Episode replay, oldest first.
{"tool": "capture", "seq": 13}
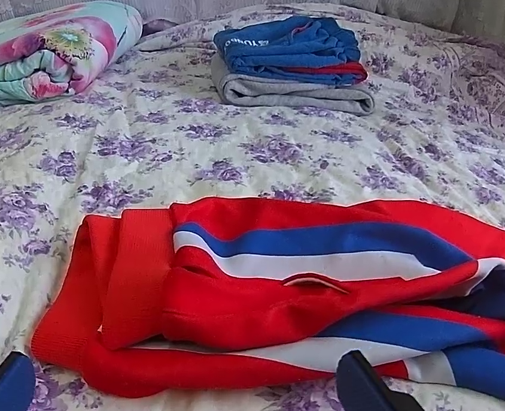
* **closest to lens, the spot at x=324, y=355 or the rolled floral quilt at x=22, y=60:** the spot at x=324, y=355
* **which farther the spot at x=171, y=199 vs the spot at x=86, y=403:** the spot at x=171, y=199
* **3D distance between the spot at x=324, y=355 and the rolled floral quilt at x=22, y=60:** 0.573 m
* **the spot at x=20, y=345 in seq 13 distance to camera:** 0.158 m
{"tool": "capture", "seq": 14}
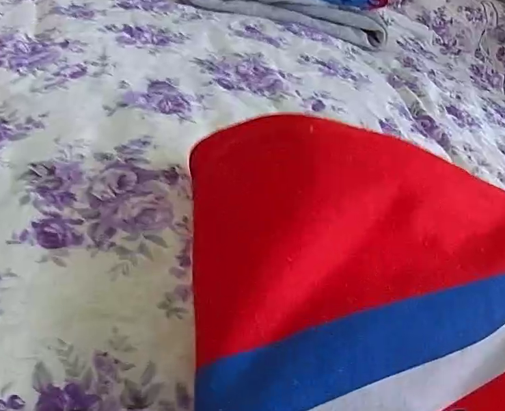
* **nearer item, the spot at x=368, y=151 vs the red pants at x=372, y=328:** the red pants at x=372, y=328
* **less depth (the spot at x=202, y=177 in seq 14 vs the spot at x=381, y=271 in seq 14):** the spot at x=381, y=271 in seq 14
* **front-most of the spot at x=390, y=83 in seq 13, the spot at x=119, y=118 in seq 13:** the spot at x=119, y=118 in seq 13
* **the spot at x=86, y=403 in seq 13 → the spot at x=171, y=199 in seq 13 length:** 0.184 m
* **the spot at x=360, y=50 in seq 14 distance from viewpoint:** 0.438 m
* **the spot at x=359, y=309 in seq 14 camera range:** 0.107 m
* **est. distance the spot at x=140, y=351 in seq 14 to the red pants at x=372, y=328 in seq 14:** 0.071 m
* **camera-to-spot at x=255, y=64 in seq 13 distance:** 0.497 m
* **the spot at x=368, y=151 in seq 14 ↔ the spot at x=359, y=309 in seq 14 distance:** 0.060 m
